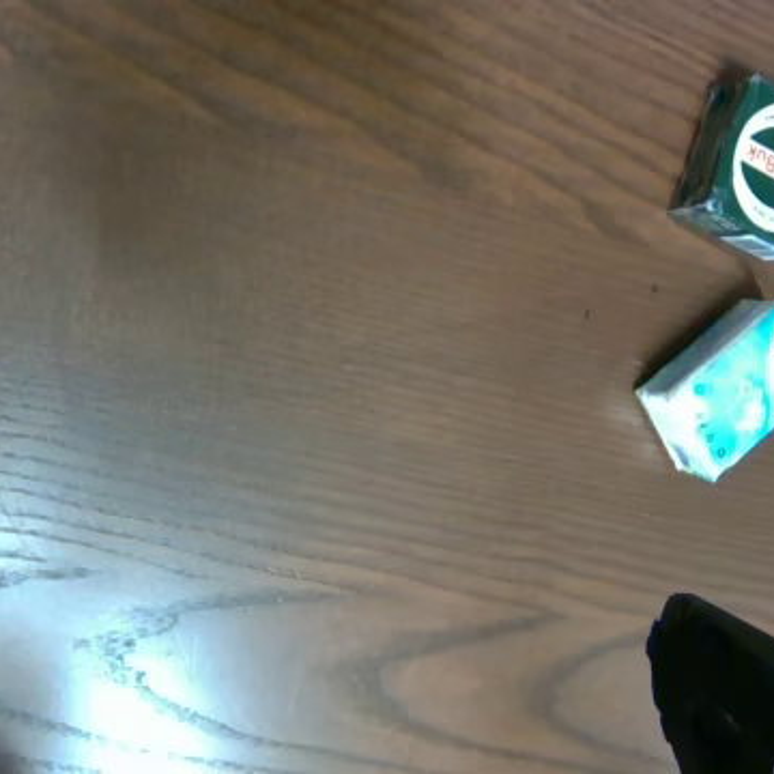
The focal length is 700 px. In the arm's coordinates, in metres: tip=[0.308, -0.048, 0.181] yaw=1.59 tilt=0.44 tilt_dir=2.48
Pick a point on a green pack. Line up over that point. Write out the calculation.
Green pack: pixel (770, 147)
Where the gripper would land: (169, 418)
Error right in the image ≈ 0.257 m
Error up in the image ≈ 0.116 m
Image right, in the arm's axes = (cos(yaw), sin(yaw)) = (cos(1.59), sin(1.59)) = (-0.019, 1.000)
Image up, in the arm's axes = (-sin(yaw), cos(yaw)) = (-1.000, -0.019)
Move = error right × image right + error up × image up = 0.257 × (-0.019, 1.000) + 0.116 × (-1.000, -0.019) = (-0.121, 0.255) m
New position = tip + move = (0.308, -0.048) + (-0.121, 0.255) = (0.187, 0.207) m
Distance to move = √((-0.121)² + 0.255²) = 0.282 m
Already lined up (within 0.02 m)? 0.282 ≥ 0.02, so no
